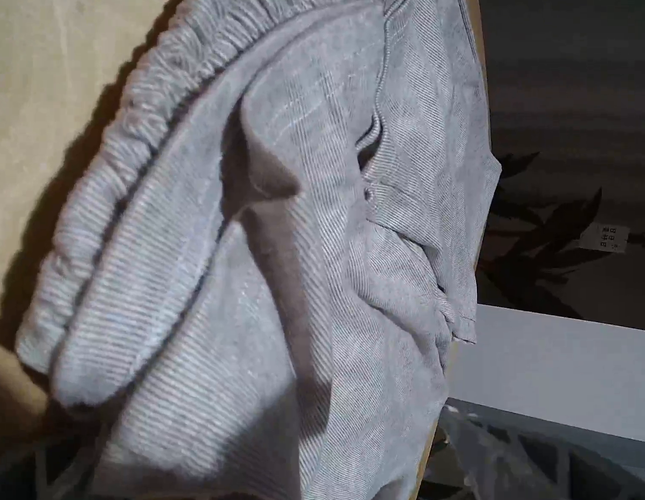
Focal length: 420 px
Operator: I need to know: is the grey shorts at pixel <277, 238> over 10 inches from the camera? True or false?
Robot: False
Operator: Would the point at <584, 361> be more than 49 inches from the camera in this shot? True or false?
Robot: False
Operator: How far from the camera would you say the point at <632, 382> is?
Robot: 27 inches
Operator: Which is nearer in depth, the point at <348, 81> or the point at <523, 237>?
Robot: The point at <348, 81>
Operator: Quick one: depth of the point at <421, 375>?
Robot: 15 inches
